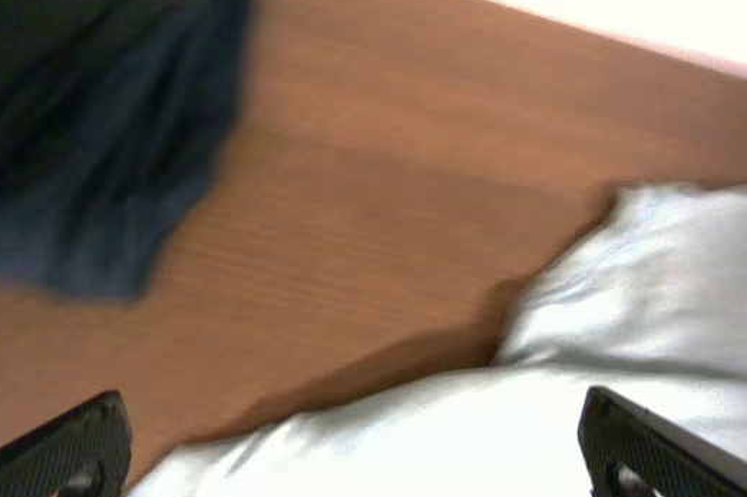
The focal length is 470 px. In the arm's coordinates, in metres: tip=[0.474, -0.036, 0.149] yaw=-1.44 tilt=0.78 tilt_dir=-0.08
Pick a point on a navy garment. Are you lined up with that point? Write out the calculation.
Navy garment: pixel (52, 184)
Where the gripper would land if it went straight down: (292, 402)
Gap right in the picture ≈ -0.116 m
Gap up in the picture ≈ 0.094 m
Picture right, in the arm's axes = (cos(yaw), sin(yaw)) = (cos(-1.44), sin(-1.44)) = (0.130, -0.991)
Picture up, in the arm's axes = (-sin(yaw), cos(yaw)) = (0.991, 0.130)
Move = gap right * picture right + gap up * picture up = -0.116 * (0.130, -0.991) + 0.094 * (0.991, 0.130) = (0.078, 0.127) m
New position = tip + move = (0.474, -0.036) + (0.078, 0.127) = (0.552, 0.091) m
Length of the move = sqrt(0.078^2 + 0.127^2) = 0.149 m
Lined up (within 0.02 m)? 0.149 >= 0.02, so no
